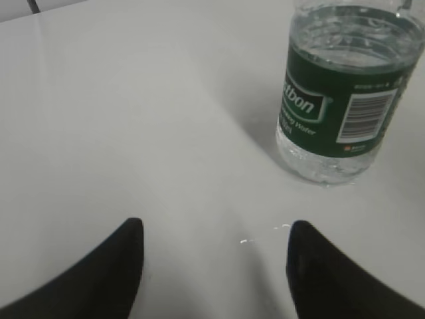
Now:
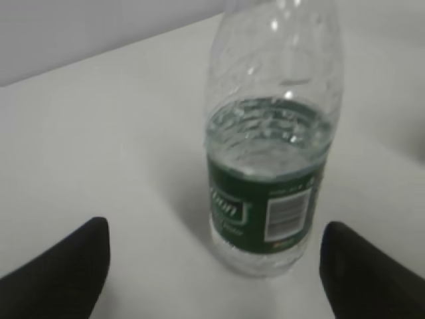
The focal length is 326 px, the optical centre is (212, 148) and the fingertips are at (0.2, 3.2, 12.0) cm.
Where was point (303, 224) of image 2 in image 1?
[378, 131]
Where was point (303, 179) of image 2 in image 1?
[392, 77]
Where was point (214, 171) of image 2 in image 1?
[294, 67]
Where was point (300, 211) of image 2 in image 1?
[380, 113]
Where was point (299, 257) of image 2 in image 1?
[365, 168]
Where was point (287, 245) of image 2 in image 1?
[358, 151]
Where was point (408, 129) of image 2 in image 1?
out of view
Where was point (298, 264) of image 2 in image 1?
[362, 176]
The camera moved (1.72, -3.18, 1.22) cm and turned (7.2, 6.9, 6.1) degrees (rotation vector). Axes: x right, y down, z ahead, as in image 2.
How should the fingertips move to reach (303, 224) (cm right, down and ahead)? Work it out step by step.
Match in image 1: (378, 131)
Lens distortion: small
Without the rotation = (378, 131) rotated by (-7.2, -6.9, -6.1) degrees = (331, 157)
Parallax in y = 157 - 224 = -67 px
Pixels from centre = 157 - 148 = 9 px
Depth = (focal length × move down - pixels from centre × move ahead) / parallax = (326 × (-3.18) - 9 × 1.22) / (-67) = (-1036.68 - 10.98) / (-67) = -1047.66 / (-67) = 15.6 cm
Right of the camera = (x - centre x) × depth / focal length = (303 - 212) × 15.6 / 326 = 4.4 cm
Down from the camera = (y - centre y) × depth / focal length = (224 - 148) × 15.6 / 326 = 3.6 cm
Offset = (right, down, depth) - fingertips = (4.4, 3.6, 15.6) - (0.2, 3.2, 12.0) = (4.2, 0.4, 3.6) cm
Is that point where the fingertips would close? no
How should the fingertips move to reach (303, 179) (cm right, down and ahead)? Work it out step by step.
Match in image 1: (392, 77)
Lens distortion: small
Without the rotation = (392, 77) rotated by (-7.2, -6.9, -6.1) degrees = (335, 106)
Parallax in y = 106 - 179 = -73 px
Pixels from centre = 106 - 148 = -42 px
Depth = (focal length × move down - pixels from centre × move ahead) / parallax = (326 × (-3.18) - (-42) × 1.22) / (-73) = (-1036.68 - (-51.24)) / (-73) = -985.44 / (-73) = 13.5 cm
Right of the camera = (x - centre x) × depth / focal length = (303 - 212) × 13.5 / 326 = 3.8 cm
Down from the camera = (y - centre y) × depth / focal length = (179 - 148) × 13.5 / 326 = 1.3 cm
Offset = (right, down, depth) - fingertips = (3.8, 1.3, 13.5) - (0.2, 3.2, 12.0) = (3.6, -1.9, 1.5) cm
Is that point where the fingertips would close? no
